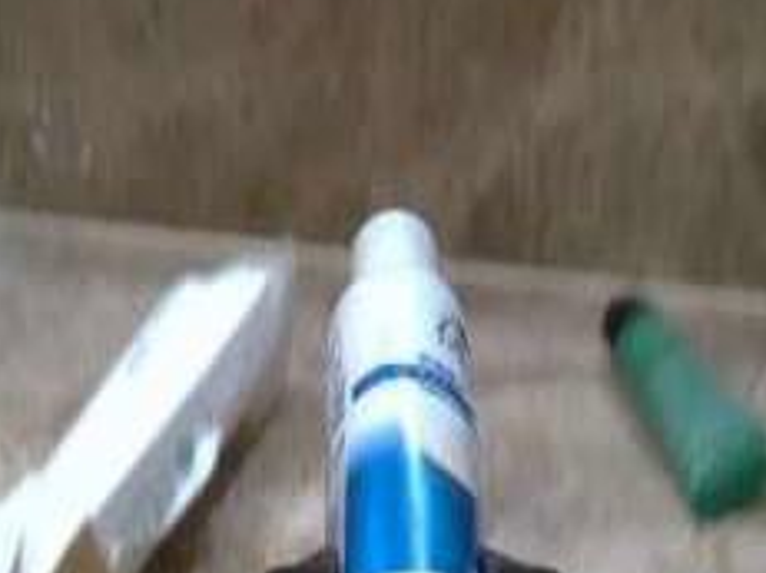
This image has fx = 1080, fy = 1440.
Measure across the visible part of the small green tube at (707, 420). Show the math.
True size ≈ 8.7 cm
Edge pixels: (641, 298), (751, 502)
Apparent size = √((751 - 641)² + (502 - 298)²) = 232 px
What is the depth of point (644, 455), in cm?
39.7
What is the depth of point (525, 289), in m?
0.518
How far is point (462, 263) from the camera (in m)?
0.541
